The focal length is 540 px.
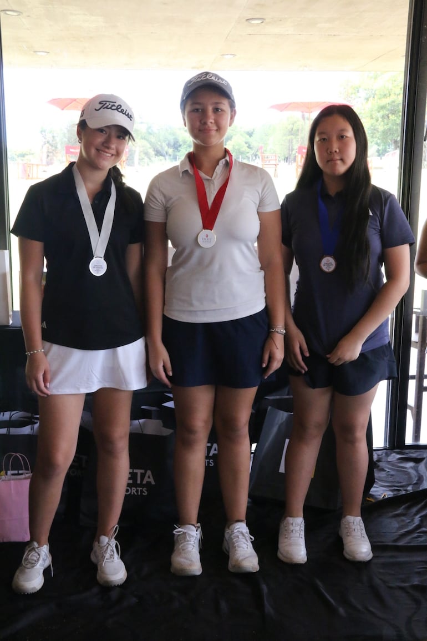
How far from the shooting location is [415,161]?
8.87 feet

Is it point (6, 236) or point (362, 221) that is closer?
point (362, 221)

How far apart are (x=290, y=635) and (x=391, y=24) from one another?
8.86 feet

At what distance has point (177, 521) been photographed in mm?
2264

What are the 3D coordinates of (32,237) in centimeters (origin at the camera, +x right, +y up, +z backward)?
(-54, 25, -160)

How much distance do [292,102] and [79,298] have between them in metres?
1.68

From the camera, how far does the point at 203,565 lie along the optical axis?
1.96m

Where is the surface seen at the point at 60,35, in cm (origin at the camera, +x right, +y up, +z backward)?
(-73, 135, -257)

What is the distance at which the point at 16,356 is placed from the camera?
2.48 m

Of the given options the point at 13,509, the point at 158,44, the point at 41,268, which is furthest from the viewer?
the point at 158,44

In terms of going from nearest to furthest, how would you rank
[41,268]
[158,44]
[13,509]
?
[41,268], [13,509], [158,44]

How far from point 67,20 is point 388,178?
1.75 m

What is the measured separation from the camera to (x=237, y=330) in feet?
5.77

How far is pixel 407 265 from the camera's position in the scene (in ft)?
6.06

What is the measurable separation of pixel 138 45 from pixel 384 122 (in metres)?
1.28

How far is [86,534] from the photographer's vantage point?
2156 millimetres

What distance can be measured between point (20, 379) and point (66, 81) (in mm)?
1435

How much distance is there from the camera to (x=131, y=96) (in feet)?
8.69

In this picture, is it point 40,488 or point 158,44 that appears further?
point 158,44

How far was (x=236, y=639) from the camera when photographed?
1620 mm

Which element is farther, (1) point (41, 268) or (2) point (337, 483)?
(2) point (337, 483)

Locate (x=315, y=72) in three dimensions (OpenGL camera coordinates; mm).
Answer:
(514, 1246, -2711)

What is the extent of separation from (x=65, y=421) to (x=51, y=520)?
1.19 ft
